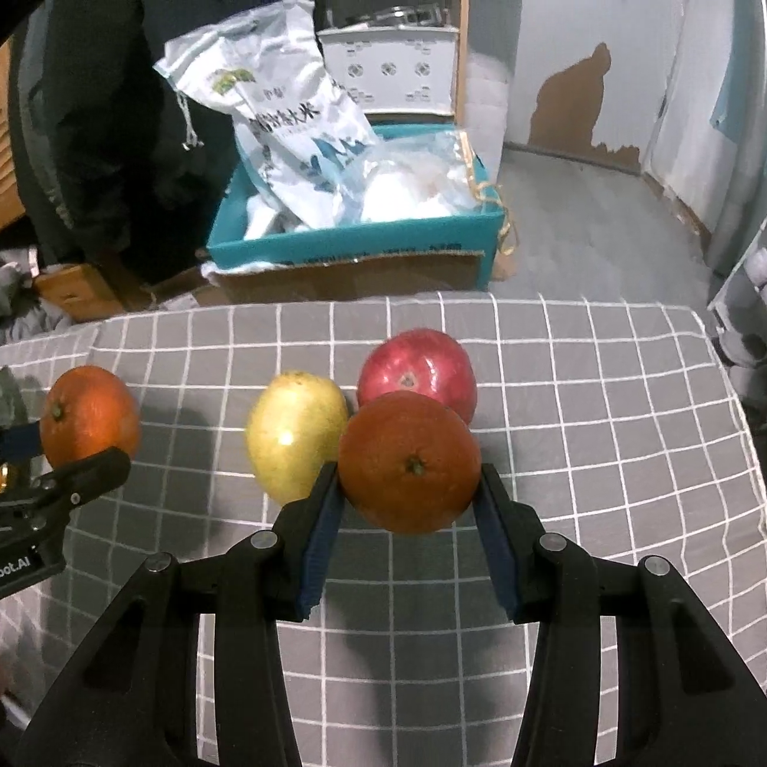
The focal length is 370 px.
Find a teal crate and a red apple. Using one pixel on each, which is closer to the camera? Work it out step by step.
Teal crate: pixel (474, 230), depth ≈ 38.5 cm
Red apple: pixel (421, 360), depth ≈ 19.1 cm
Comparison: 19.1 < 38.5
Closer: red apple
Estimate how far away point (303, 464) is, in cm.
17.7
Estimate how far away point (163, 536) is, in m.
0.19
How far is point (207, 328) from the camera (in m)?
0.26
